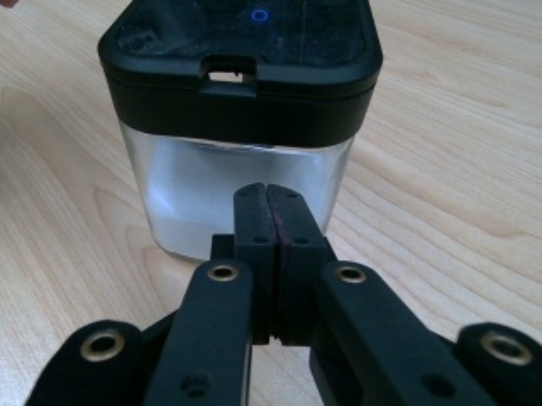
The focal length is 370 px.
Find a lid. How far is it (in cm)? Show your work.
Pixel: (298, 46)
Endpoints: (99, 49), (380, 49)
Size in the image = 380 − 99 = 281 px
Actual size ≈ 7.2 cm
Distance from the camera = focal length × actual size / size in the image = 370 × 7.2 / 281 = 9.5 cm
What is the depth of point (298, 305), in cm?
7.9
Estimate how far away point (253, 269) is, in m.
0.079
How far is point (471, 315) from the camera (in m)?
0.135
